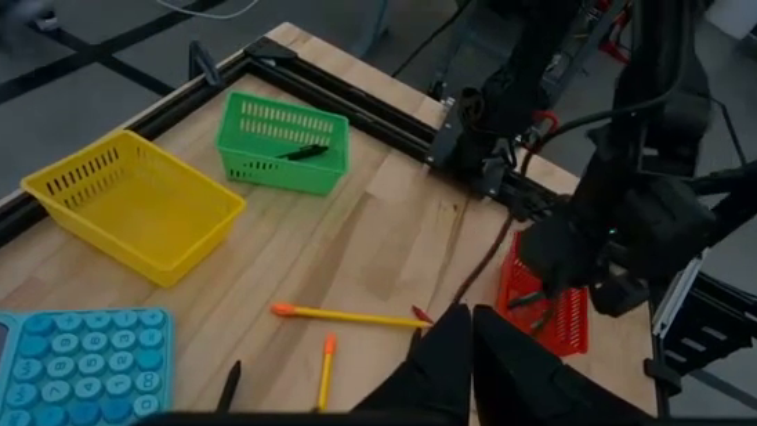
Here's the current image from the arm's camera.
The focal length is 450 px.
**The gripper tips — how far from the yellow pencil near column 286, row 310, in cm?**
39.3cm

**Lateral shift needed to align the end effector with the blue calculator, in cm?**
29.0cm to the left

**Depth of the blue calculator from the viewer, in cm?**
34.8cm

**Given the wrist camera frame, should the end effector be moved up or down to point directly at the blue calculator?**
down

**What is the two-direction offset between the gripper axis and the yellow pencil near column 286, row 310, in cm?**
16.6cm to the left; 15.9cm down

